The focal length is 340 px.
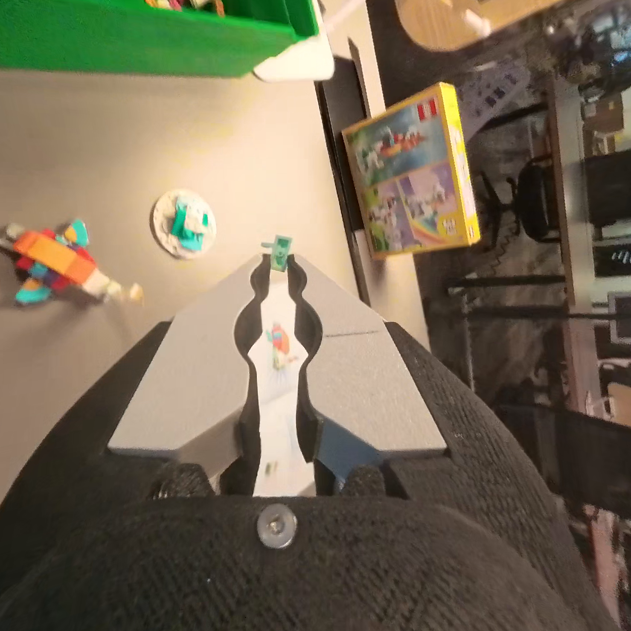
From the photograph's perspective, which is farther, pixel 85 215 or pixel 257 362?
pixel 257 362

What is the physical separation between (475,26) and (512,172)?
4036 mm

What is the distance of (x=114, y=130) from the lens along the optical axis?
262 mm

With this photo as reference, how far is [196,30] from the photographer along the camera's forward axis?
0.222 meters

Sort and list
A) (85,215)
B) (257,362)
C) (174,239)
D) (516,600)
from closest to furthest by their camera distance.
(516,600) < (85,215) < (174,239) < (257,362)

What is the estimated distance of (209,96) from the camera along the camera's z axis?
326mm

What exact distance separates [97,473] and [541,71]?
2.596 metres

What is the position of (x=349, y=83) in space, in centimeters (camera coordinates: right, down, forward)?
(4.7, -35.1, 49.5)

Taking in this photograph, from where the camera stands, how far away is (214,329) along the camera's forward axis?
0.092 metres

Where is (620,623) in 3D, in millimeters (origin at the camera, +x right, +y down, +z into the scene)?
(1950, 1972, 2666)

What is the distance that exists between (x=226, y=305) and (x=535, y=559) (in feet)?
0.271

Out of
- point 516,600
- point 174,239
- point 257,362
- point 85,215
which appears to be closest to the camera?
point 516,600

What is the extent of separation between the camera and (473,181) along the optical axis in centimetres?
286.2

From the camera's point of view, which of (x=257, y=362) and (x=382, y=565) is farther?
(x=257, y=362)

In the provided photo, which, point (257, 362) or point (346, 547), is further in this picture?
point (257, 362)

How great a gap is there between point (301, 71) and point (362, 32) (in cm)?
19.4

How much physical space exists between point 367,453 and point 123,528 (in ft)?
0.138

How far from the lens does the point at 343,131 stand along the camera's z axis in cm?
47.6

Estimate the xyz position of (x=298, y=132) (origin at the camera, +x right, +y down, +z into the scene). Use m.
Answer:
(-0.026, -0.236, 0.420)

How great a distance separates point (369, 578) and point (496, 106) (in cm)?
243.1

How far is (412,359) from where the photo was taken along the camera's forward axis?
0.088 m

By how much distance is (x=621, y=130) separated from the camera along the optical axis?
4.561 meters

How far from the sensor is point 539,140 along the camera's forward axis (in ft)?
14.359
